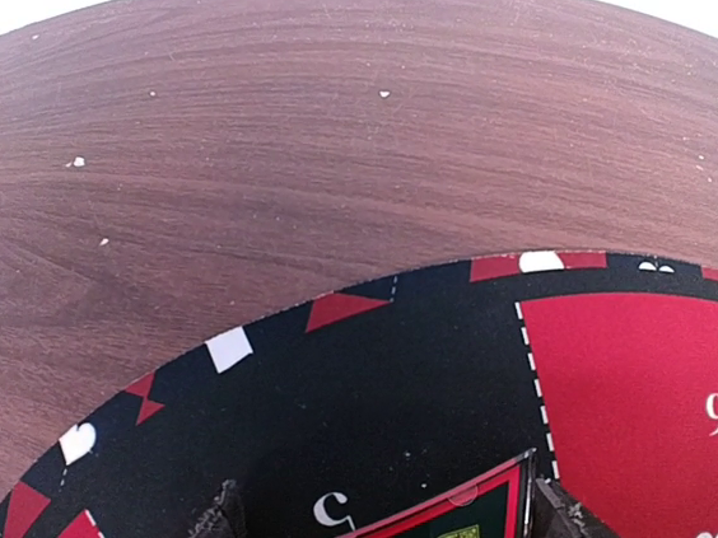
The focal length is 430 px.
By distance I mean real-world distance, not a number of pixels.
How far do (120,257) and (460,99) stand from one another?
0.14 metres

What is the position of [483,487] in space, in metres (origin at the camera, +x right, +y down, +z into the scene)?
(0.030, 0.053, 0.093)

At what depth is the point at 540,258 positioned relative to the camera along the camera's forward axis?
0.12m

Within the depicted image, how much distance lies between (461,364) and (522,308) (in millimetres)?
25

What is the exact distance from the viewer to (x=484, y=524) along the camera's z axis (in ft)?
0.29

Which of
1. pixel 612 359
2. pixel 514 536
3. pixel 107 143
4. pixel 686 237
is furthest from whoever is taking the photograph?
pixel 107 143

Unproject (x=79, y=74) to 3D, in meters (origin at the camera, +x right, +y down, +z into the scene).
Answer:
(-0.168, -0.117, 0.204)

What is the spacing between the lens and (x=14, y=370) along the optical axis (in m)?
0.12

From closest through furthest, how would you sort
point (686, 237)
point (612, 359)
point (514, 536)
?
point (514, 536) → point (612, 359) → point (686, 237)

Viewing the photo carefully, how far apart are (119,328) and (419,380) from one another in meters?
0.10

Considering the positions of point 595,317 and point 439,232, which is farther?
point 439,232

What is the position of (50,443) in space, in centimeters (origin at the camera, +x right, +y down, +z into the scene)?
(-10.0, 5.5, 10.6)

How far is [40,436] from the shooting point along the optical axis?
107 mm

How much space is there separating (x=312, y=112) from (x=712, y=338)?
0.17 metres

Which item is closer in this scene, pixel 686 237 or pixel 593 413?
pixel 593 413

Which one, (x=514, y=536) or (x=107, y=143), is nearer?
(x=514, y=536)

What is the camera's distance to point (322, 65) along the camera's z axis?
179mm

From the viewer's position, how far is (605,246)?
12.7 centimetres

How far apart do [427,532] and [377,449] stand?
0.080 ft

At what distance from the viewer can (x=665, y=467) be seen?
90mm

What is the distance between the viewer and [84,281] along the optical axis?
0.438 feet

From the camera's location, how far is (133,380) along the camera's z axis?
115 millimetres

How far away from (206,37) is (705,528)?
297 mm
